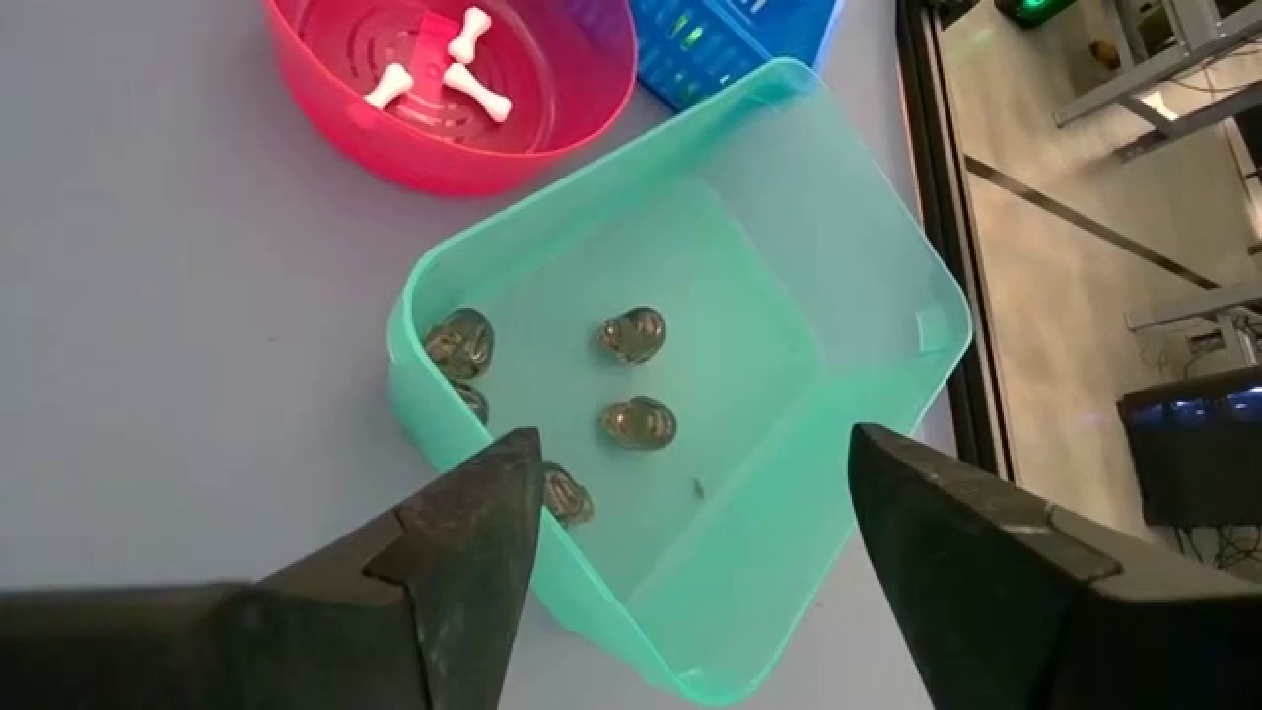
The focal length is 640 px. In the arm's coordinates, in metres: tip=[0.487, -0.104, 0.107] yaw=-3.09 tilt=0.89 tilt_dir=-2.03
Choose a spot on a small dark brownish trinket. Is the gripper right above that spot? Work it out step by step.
Small dark brownish trinket: at (462, 336)
Going straight down, the gripper lands at: (486, 526)
Offset right in the image ≈ -0.019 m
Offset up in the image ≈ 0.050 m
Image right, in the arm's axes = (cos(yaw), sin(yaw)) = (cos(-3.09), sin(-3.09)) = (-0.999, -0.052)
Image up, in the arm's axes = (-sin(yaw), cos(yaw)) = (0.052, -0.999)
Move = offset right · image right + offset up · image up = -0.019 · (-0.999, -0.052) + 0.050 · (0.052, -0.999) = (0.022, -0.049) m
New position = tip + move = (0.487, -0.104) + (0.022, -0.049) = (0.509, -0.153) m
Length of the move = √(0.022² + (-0.049)²) = 0.054 m
Lined up (within 0.02 m)? 0.054 ≥ 0.02, so no
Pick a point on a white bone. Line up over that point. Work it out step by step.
White bone: at (458, 79)
Going straight down, the gripper lands at: (486, 526)
Offset right in the image ≈ -0.029 m
Offset up in the image ≈ 0.148 m
Image right, in the arm's axes = (cos(yaw), sin(yaw)) = (cos(-3.09), sin(-3.09)) = (-0.999, -0.052)
Image up, in the arm's axes = (-sin(yaw), cos(yaw)) = (0.052, -0.999)
Move = offset right · image right + offset up · image up = -0.029 · (-0.999, -0.052) + 0.148 · (0.052, -0.999) = (0.037, -0.146) m
New position = tip + move = (0.487, -0.104) + (0.037, -0.146) = (0.524, -0.250) m
Length of the move = √(0.037² + (-0.146)²) = 0.151 m
Already lined up (within 0.02 m)? 0.151 ≥ 0.02, so no
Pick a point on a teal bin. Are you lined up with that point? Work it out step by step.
Teal bin: at (734, 223)
Going straight down, the gripper lands at: (486, 526)
Offset right in the image ≈ 0.099 m
Offset up in the image ≈ 0.136 m
Image right, in the arm's axes = (cos(yaw), sin(yaw)) = (cos(-3.09), sin(-3.09)) = (-0.999, -0.052)
Image up, in the arm's axes = (-sin(yaw), cos(yaw)) = (0.052, -0.999)
Move = offset right · image right + offset up · image up = 0.099 · (-0.999, -0.052) + 0.136 · (0.052, -0.999) = (-0.092, -0.141) m
New position = tip + move = (0.487, -0.104) + (-0.092, -0.141) = (0.395, -0.245) m
Length of the move = √((-0.092)² + (-0.141)²) = 0.168 m
Lined up (within 0.02 m)? 0.168 ≥ 0.02, so no
